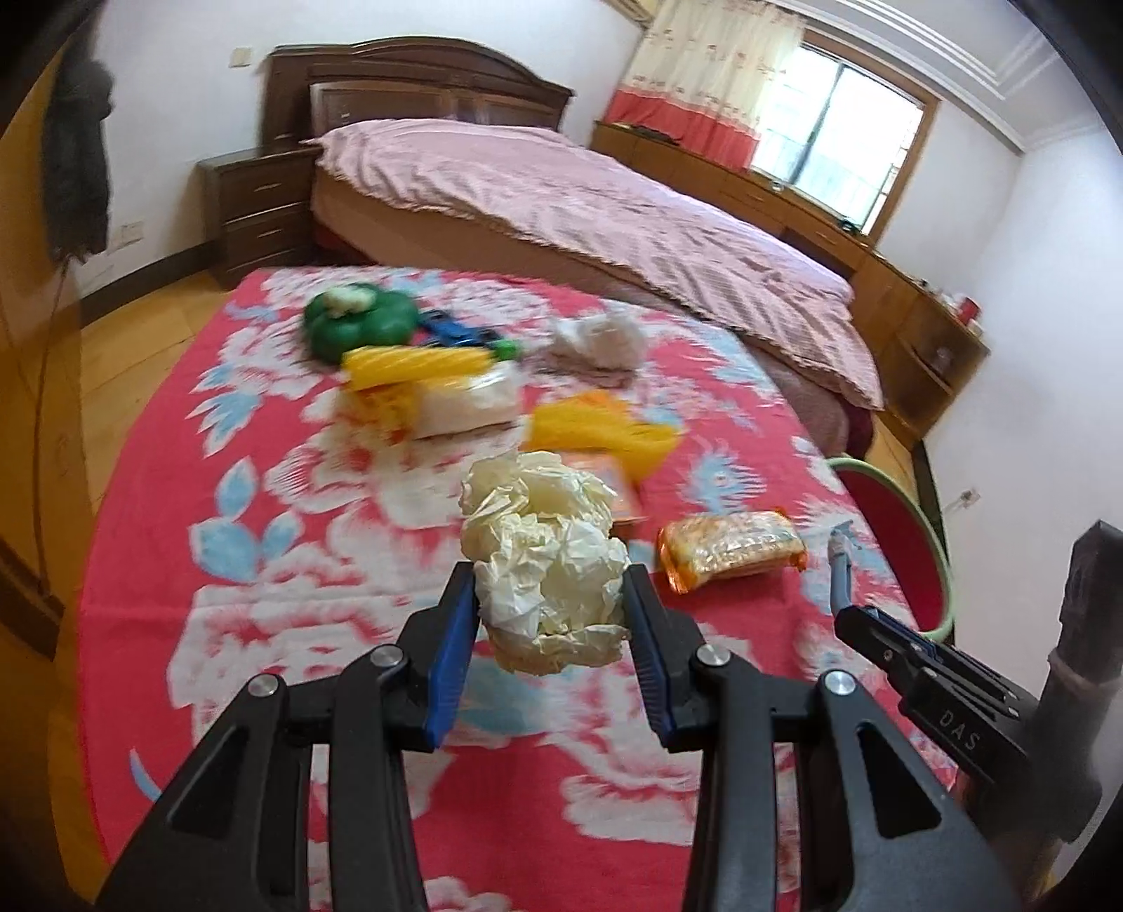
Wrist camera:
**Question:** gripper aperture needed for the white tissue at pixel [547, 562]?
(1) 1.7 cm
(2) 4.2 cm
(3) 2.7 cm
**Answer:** 2

